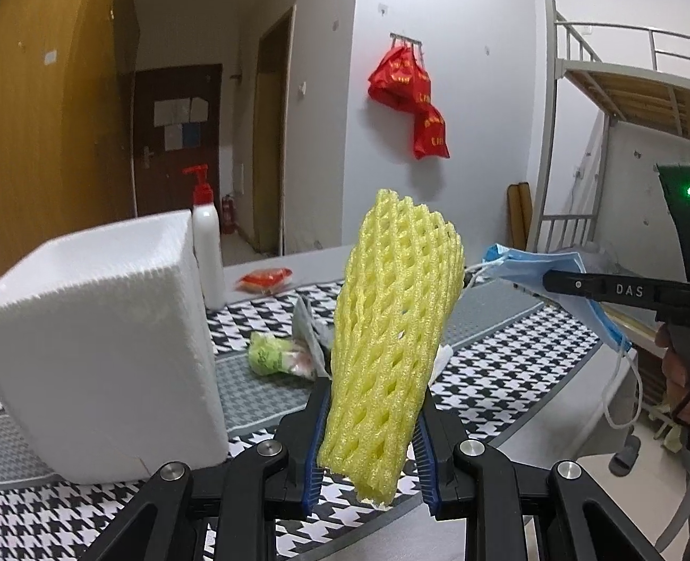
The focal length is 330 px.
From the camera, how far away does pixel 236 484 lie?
2.42 inches

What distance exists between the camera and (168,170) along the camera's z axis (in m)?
3.203

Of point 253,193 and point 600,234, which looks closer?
point 600,234

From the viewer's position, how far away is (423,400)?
0.301 feet

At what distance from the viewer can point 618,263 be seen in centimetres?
160.2

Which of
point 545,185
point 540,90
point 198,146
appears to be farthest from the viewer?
point 198,146

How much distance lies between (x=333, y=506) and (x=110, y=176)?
8.624ft

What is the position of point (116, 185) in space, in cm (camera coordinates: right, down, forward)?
(-187.3, -80.1, 210.8)

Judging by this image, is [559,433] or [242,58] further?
[242,58]

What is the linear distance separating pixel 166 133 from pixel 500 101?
3326 millimetres

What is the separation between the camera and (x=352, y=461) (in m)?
0.075

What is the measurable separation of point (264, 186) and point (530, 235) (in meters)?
2.227

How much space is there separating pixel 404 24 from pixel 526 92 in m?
1.193

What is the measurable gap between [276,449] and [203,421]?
0.148m

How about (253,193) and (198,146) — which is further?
(198,146)

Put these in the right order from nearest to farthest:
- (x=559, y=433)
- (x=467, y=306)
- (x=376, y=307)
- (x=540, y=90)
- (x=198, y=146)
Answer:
(x=376, y=307) < (x=559, y=433) < (x=467, y=306) < (x=540, y=90) < (x=198, y=146)

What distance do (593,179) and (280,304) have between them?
231.4cm

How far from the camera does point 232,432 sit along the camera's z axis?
0.805ft

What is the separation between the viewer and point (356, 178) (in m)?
1.501

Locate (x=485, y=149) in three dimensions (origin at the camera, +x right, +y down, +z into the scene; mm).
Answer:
(889, -862, 1855)

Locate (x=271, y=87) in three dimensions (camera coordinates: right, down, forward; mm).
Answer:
(-652, -1656, 2416)

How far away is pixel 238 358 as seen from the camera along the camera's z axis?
0.342 m

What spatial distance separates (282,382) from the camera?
0.311m
